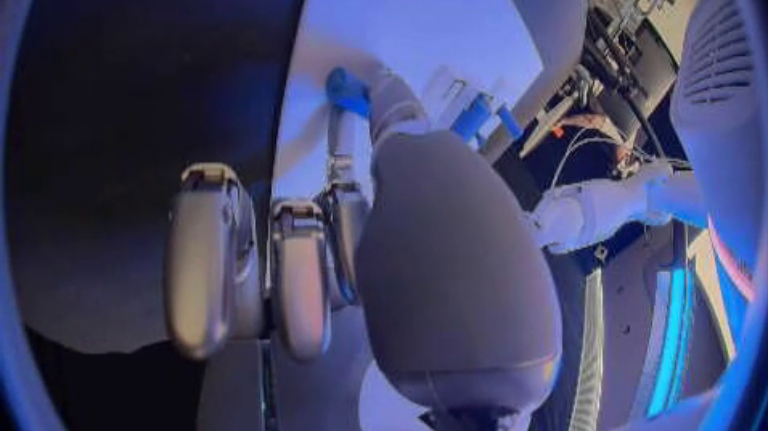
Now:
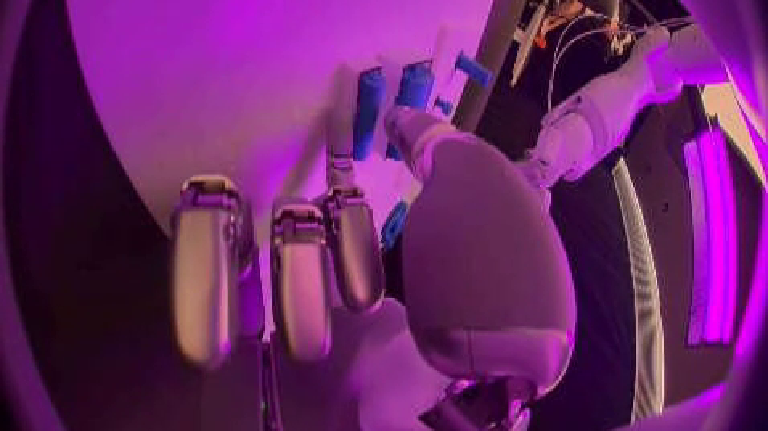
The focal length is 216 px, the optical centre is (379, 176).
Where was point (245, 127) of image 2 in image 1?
[380, 63]
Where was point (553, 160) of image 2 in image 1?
[545, 226]
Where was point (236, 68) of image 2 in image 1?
[401, 20]
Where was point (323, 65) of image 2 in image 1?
[436, 57]
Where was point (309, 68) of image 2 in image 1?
[429, 53]
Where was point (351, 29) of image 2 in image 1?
[459, 44]
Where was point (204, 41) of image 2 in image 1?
out of view
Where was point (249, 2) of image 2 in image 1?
out of view
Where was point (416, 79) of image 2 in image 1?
[483, 104]
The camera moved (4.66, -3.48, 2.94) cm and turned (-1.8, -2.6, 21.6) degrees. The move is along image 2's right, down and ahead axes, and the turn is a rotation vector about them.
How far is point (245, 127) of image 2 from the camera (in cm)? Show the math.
Match in image 1: (380, 63)
Lens distortion: too large to triangulate
Depth by eye: about 8.5 cm
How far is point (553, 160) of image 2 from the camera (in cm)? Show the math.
Match in image 1: (545, 226)
Lens distortion: too large to triangulate
Depth by eye: about 28.3 cm
